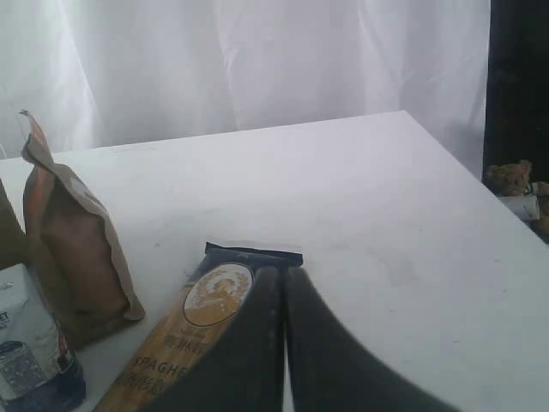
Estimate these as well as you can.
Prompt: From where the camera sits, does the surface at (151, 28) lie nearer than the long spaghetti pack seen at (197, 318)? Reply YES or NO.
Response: NO

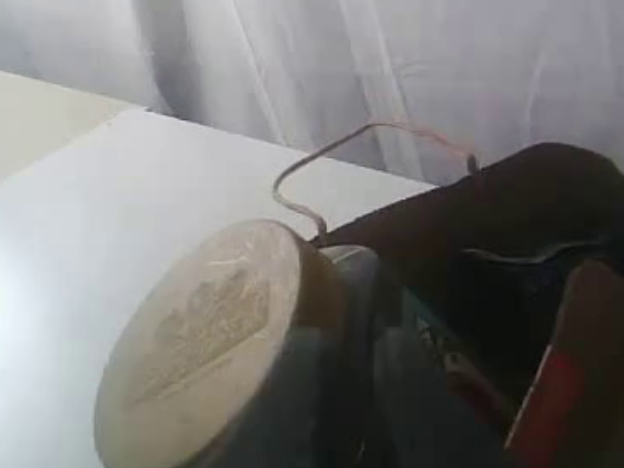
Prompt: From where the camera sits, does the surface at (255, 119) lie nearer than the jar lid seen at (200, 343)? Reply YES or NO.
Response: NO

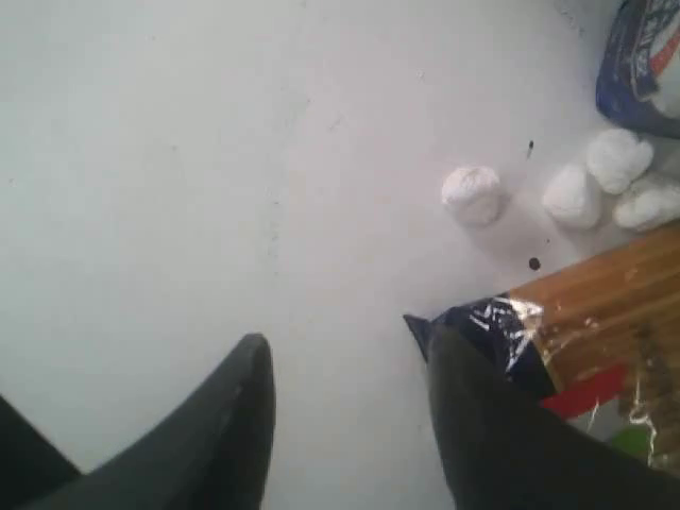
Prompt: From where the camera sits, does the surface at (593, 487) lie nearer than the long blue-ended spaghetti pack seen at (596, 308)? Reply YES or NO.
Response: YES

